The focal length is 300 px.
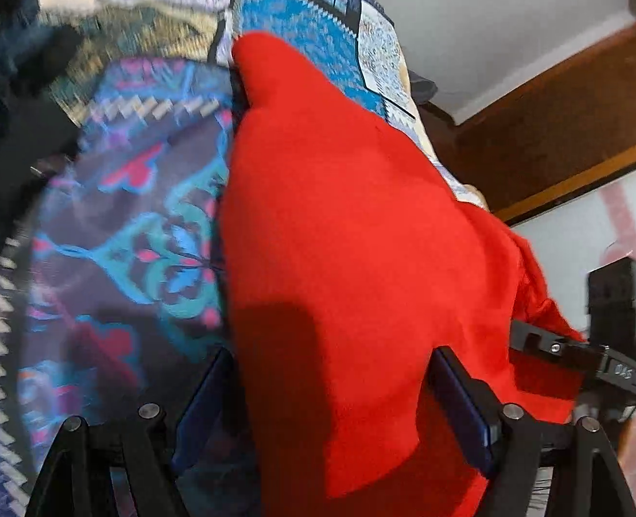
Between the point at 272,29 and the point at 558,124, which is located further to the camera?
the point at 558,124

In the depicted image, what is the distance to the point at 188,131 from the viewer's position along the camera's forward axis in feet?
0.45

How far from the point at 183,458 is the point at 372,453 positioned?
62 mm

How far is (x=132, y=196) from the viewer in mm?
112

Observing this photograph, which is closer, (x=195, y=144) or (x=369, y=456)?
(x=369, y=456)

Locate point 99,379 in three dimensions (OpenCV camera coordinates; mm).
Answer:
(-82, 44, 82)

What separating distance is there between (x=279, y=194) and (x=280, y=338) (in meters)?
0.05

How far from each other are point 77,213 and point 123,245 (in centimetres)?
2.8

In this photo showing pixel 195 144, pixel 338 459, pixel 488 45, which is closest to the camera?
pixel 338 459

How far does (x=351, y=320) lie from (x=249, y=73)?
0.14 meters

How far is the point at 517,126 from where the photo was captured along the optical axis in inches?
57.35

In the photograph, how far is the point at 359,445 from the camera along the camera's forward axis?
0.09 m

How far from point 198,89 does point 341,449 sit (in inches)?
7.55

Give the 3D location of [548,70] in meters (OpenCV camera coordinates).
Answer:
(1.472, -1.265, 1.203)

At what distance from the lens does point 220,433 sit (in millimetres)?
101

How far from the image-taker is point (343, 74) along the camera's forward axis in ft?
1.11

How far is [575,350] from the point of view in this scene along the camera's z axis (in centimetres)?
12.1

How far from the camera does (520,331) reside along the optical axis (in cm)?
15.2

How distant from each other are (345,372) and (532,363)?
0.14m

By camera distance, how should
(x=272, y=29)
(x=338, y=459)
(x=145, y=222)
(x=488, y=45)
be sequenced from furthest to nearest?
1. (x=488, y=45)
2. (x=272, y=29)
3. (x=145, y=222)
4. (x=338, y=459)

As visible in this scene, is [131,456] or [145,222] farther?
[145,222]

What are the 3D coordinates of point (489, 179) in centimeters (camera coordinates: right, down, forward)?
(110.1, -52.5, 165.5)

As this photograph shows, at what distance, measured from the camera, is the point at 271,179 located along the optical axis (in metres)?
0.11
